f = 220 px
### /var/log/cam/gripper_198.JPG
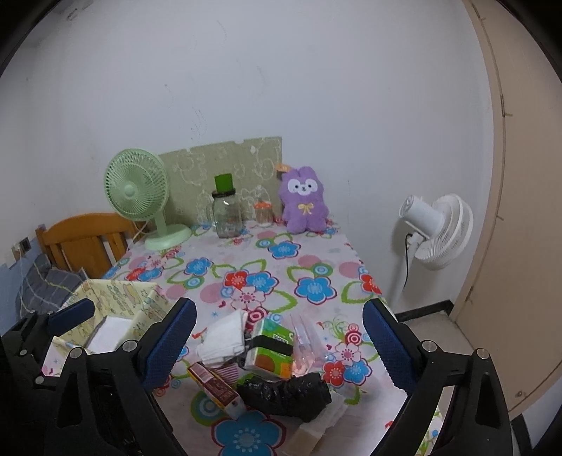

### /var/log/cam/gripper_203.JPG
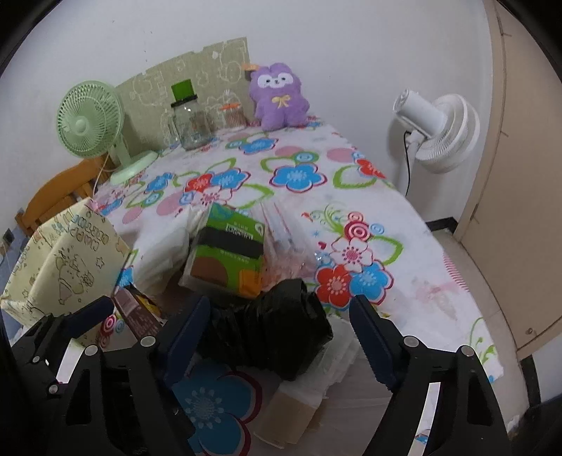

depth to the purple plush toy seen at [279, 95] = 43.8 centimeters
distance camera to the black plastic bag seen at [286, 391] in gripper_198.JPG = 18.7 centimeters
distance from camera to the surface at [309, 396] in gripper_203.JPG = 10.3 centimeters
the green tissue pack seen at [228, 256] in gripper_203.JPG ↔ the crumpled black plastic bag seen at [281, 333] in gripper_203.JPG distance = 7.0 centimeters
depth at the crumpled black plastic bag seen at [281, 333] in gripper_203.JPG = 10.1 centimeters
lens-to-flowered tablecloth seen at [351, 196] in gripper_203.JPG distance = 25.0 centimeters
